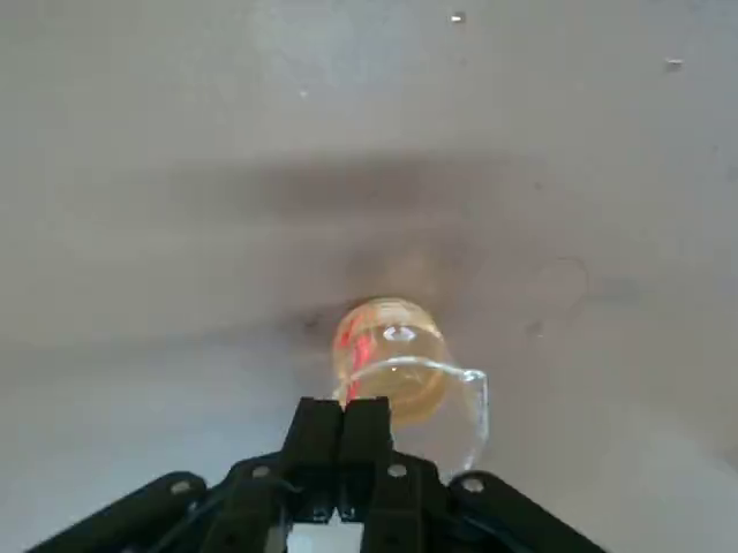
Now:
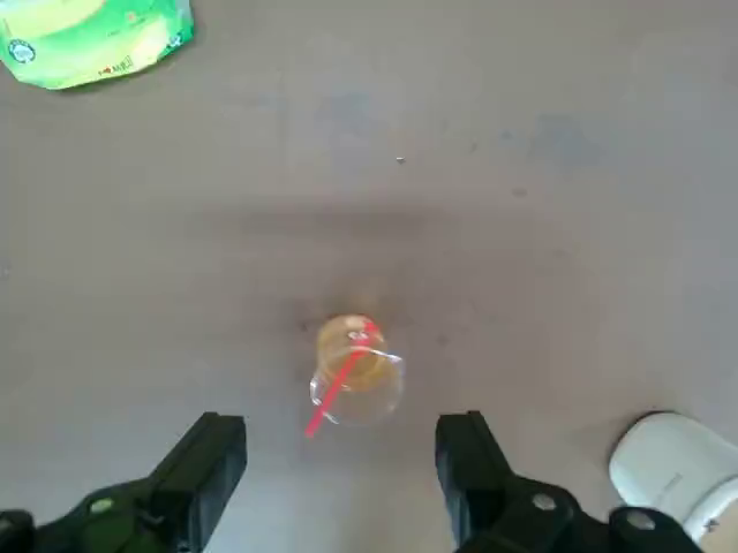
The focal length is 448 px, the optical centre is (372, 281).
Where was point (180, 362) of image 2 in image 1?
[126, 389]
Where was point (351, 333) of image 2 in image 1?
[387, 330]
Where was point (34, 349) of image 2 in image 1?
out of view
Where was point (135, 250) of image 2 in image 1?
[20, 220]
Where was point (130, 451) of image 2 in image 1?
[77, 516]
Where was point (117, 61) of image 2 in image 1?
out of view
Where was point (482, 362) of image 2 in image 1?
[592, 356]
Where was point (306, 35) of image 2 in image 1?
out of view
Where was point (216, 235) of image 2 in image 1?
[149, 184]
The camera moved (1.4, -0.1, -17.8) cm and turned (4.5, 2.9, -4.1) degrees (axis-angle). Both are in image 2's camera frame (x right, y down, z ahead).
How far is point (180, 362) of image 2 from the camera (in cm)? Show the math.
Same point in image 1: (126, 389)
Lens distortion: small
With the camera's turn undone = (126, 389) rotated by (-4.5, -2.9, 4.1) degrees = (81, 411)
Disparity in x = 81 - 180 = -99 px
Pixels from centre = 81 - 372 = -291 px
Depth = (focal length * move right - pixels from centre * move ahead) / disparity = (448 * 1.4 - (-291) * (-17.8)) / (-99) = (627.2 - 5179.8) / (-99) = -4552.6 / (-99) = 46.0 cm
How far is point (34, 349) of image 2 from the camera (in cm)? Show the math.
Same point in image 1: out of view, so can't triangulate
Depth by eye ≈ 44.4 cm
